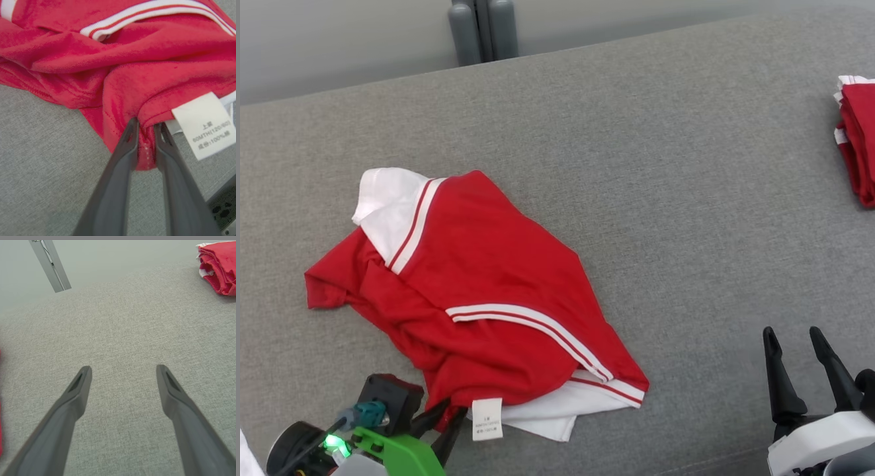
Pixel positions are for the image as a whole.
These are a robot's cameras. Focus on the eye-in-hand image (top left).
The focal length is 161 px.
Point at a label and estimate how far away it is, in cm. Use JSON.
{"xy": [205, 125], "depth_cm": 8.8}
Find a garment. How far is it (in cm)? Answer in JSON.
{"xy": [161, 66], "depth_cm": 10.4}
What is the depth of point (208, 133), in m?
0.087
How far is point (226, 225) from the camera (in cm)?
33.6
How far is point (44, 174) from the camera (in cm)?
13.3
